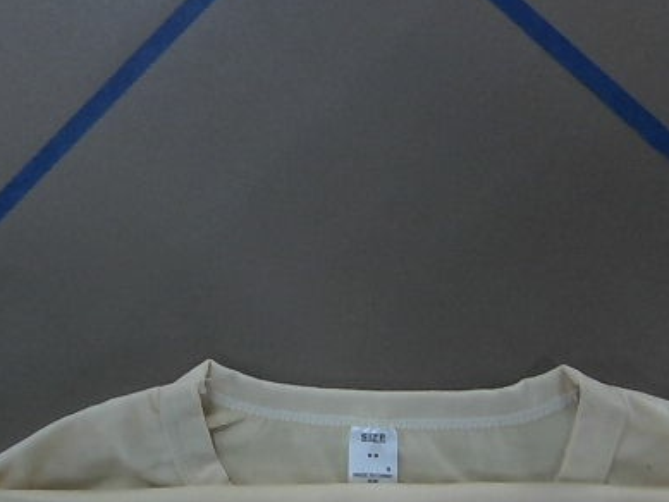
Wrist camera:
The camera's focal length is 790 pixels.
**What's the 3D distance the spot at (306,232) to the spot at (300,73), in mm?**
72

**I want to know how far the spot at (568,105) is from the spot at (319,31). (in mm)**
113

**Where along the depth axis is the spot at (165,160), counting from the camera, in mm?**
357

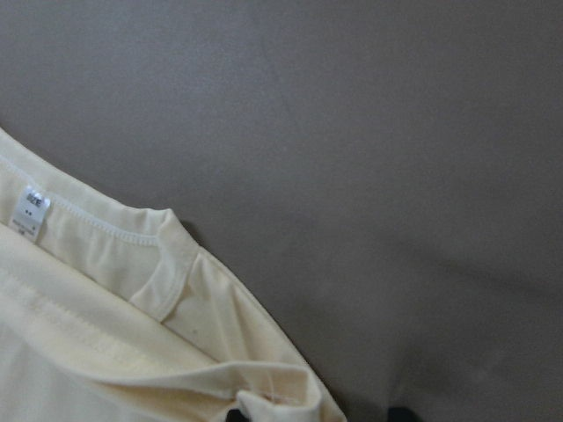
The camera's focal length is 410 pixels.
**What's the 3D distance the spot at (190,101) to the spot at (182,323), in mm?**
99

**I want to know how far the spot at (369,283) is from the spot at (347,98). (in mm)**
73

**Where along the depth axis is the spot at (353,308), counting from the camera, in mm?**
155

